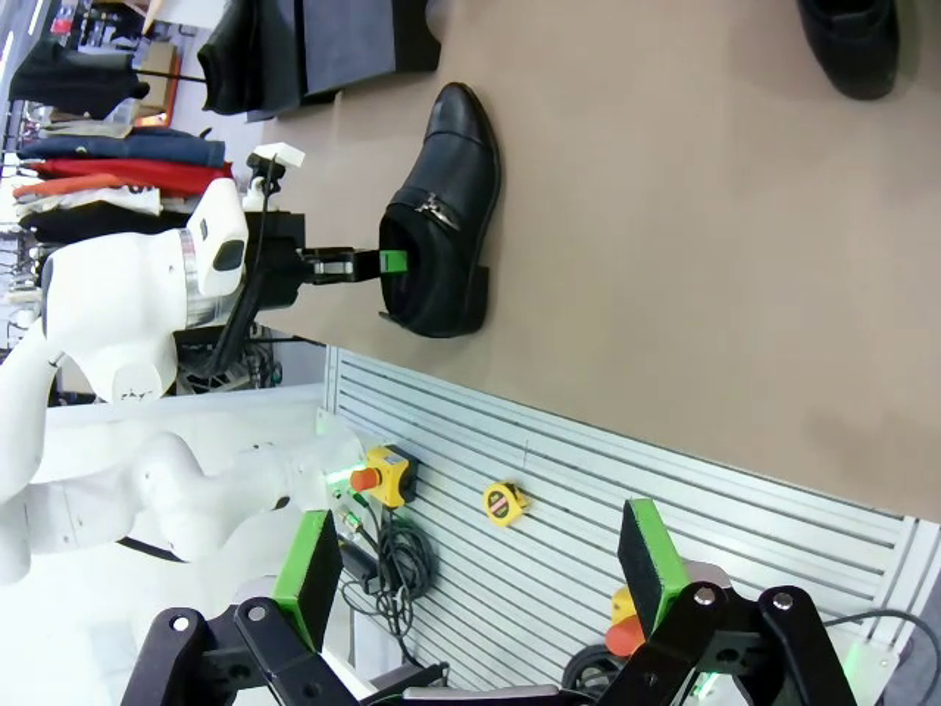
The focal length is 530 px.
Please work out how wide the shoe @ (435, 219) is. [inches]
4.0 in
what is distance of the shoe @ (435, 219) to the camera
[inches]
19.4 in
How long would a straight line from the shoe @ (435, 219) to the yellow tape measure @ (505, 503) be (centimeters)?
40.5 cm
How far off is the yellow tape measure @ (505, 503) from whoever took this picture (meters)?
0.716 m
